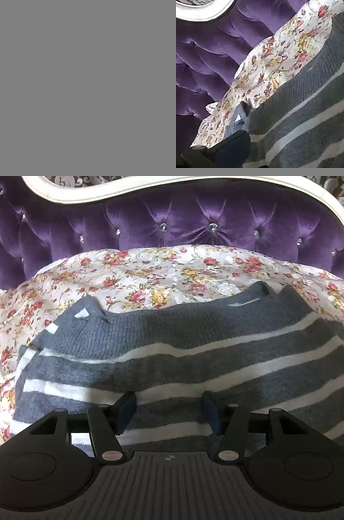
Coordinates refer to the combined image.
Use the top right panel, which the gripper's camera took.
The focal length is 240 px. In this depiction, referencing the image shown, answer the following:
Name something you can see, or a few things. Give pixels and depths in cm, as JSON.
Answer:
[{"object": "sweater", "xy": [327, 111], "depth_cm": 17.1}]

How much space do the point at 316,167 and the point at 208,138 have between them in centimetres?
50.0

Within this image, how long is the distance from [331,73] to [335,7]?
0.169 m

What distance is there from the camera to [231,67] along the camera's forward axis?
0.702 metres

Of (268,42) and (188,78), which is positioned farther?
(188,78)

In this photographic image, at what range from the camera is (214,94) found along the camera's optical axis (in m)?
0.795

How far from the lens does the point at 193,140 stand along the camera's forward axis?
0.820 meters

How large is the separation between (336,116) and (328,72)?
2.02 inches

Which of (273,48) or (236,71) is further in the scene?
(236,71)

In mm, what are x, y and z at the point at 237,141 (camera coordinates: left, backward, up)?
(12, -120, -29)

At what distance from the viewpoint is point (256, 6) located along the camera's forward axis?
493mm

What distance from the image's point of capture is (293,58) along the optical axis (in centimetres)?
36.0

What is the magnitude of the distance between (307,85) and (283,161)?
7.2 cm

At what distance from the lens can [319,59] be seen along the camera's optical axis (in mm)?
218

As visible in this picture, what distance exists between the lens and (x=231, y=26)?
1.954 feet

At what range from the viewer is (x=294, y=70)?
0.321 meters

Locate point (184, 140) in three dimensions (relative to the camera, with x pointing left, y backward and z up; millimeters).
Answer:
(277, -819, -194)
